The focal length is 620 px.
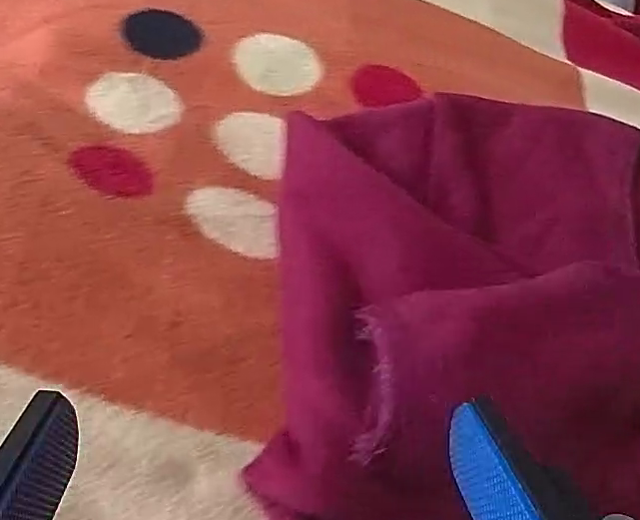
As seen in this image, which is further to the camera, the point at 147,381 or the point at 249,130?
the point at 249,130

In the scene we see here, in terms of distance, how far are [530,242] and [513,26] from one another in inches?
6.03

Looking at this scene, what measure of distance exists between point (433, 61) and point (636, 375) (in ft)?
0.561

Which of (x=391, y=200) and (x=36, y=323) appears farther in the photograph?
(x=391, y=200)

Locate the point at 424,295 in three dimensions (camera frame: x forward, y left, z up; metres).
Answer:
(0.203, -0.035, -0.012)

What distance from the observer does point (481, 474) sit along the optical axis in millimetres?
101

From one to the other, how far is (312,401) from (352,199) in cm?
7.8

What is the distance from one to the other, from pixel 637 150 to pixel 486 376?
6.28 inches

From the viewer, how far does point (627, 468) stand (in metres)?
0.202

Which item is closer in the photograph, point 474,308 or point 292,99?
point 474,308

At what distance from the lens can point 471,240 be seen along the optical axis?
9.61 inches

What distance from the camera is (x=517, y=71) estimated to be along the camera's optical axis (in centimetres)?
30.5

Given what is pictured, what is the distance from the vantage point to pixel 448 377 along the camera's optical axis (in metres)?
0.191

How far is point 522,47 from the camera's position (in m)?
0.322

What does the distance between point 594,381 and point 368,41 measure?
7.10 inches

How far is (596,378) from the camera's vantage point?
20.3cm

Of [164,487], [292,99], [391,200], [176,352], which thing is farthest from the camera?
[292,99]

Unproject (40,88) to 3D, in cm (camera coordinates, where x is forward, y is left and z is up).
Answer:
(22.6, 11.4, 7.1)

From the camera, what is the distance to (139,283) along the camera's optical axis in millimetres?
199

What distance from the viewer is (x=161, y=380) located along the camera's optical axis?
186 mm

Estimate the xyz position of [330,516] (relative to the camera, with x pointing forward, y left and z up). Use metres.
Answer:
(0.167, -0.004, -0.074)

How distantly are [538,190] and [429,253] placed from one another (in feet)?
0.242

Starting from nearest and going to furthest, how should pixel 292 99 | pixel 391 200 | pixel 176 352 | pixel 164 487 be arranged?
pixel 164 487
pixel 176 352
pixel 391 200
pixel 292 99
